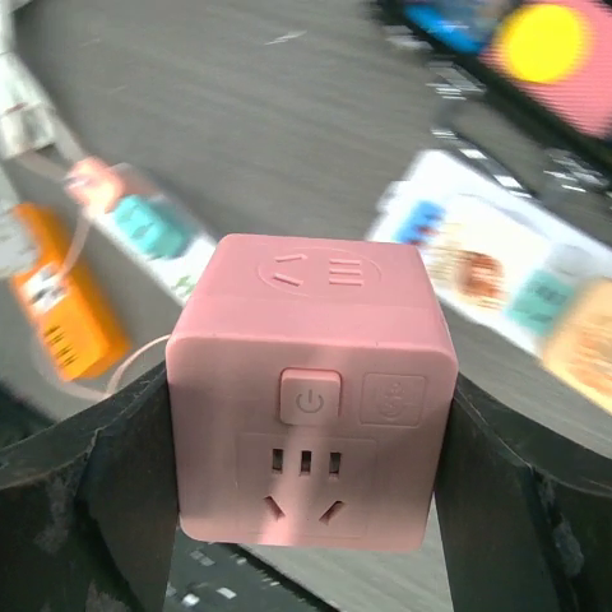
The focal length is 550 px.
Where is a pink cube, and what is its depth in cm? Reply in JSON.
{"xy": [311, 383], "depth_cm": 11.0}
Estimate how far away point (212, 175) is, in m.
0.448
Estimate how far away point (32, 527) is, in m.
0.064
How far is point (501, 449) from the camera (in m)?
0.086
